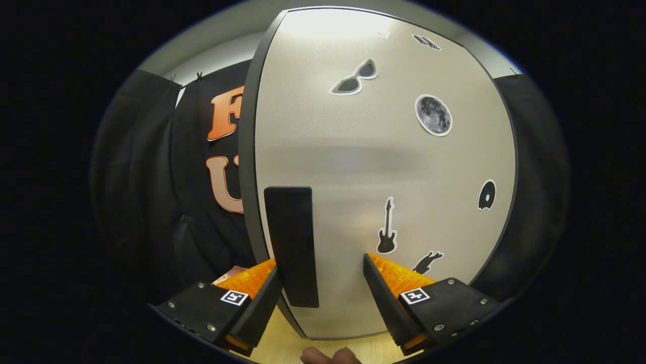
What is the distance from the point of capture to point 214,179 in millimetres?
732

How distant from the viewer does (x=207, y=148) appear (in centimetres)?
70.4

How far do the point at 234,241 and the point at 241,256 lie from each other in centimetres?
10.5

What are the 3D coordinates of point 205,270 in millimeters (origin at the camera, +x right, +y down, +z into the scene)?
(-787, 600, 710)

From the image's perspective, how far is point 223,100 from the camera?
65.7 centimetres

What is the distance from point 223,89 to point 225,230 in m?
0.971

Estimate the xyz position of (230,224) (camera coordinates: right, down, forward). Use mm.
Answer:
(-550, 233, 800)

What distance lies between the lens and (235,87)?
2.143 feet

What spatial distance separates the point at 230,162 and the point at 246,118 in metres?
0.724

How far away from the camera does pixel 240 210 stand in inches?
30.07

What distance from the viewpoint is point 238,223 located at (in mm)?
793

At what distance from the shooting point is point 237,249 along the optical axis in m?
0.830

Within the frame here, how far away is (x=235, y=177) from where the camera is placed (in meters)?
0.730

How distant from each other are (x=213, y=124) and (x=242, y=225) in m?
0.666
